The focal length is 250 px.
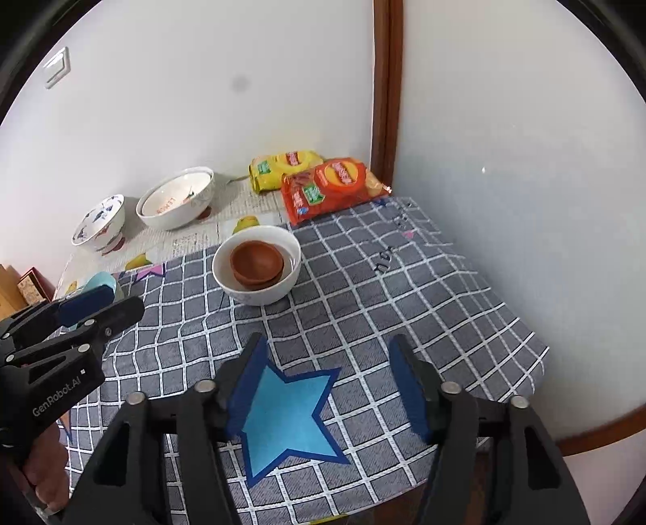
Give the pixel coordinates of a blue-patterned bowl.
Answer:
[99, 224]

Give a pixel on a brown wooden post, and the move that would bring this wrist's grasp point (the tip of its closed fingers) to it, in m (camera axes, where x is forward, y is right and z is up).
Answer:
(386, 81), offset (0.344, 0.144, 0.523)

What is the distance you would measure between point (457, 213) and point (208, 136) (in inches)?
23.69

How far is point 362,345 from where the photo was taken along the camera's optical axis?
29.4cm

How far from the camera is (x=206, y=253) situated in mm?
407

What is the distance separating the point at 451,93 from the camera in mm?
344

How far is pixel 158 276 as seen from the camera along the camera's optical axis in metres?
0.37

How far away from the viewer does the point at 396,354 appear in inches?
3.95

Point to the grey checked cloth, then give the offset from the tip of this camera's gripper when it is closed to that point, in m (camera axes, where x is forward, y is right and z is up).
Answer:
(363, 283), offset (0.219, 0.049, 0.025)

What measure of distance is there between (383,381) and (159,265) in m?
0.43

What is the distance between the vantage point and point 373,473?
197 millimetres

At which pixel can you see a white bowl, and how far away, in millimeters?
[226, 279], 317 millimeters

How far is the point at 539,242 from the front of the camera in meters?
0.29

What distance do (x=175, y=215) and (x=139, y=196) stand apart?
25.0 centimetres

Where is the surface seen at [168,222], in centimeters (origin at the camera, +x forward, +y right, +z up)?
(41.3, -31.6, 10.4)

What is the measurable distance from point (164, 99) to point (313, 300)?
55.5cm

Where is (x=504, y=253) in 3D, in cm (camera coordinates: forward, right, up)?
(37.3, 32.5, 4.0)

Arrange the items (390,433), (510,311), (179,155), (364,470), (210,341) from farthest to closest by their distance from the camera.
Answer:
(179,155) → (510,311) → (210,341) → (390,433) → (364,470)

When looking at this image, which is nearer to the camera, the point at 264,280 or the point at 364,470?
the point at 364,470

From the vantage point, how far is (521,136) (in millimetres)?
252

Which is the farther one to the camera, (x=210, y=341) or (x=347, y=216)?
(x=347, y=216)
